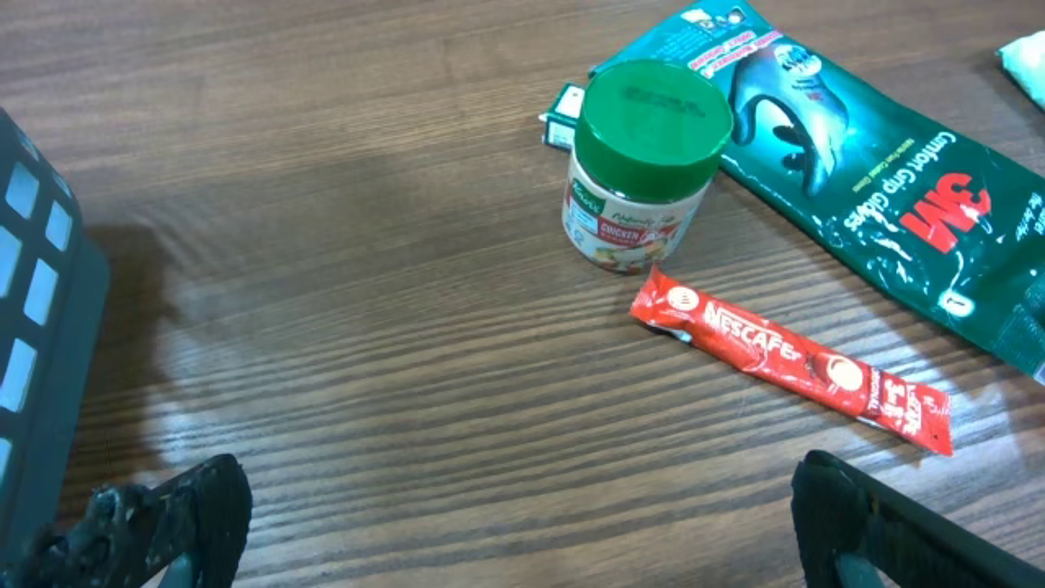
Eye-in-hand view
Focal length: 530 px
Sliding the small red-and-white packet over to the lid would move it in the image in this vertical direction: up.
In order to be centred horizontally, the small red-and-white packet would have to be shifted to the left.
